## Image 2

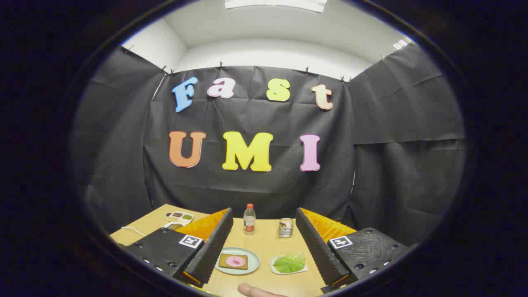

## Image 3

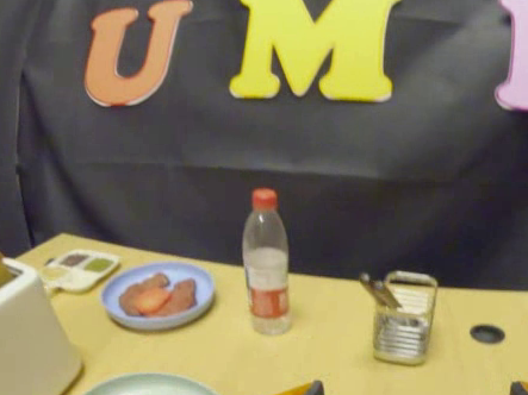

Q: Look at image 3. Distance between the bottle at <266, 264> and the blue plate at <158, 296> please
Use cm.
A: 22.9cm
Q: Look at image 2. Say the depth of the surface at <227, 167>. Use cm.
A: 91.8cm
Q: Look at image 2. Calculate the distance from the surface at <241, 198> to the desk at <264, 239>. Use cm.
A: 41.7cm
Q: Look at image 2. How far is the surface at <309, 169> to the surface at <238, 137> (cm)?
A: 58.8cm
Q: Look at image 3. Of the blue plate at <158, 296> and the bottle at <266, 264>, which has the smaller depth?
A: The bottle
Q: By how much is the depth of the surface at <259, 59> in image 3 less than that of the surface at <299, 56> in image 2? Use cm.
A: 23.2cm
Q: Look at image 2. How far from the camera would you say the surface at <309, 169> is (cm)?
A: 94.9cm
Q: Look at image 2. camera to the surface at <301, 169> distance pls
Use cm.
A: 94.9cm
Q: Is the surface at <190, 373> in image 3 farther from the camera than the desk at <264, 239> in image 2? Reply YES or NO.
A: NO
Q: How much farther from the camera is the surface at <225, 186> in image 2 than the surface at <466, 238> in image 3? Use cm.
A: 18.4cm
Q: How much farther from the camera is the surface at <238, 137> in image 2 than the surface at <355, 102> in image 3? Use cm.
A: 19.5cm
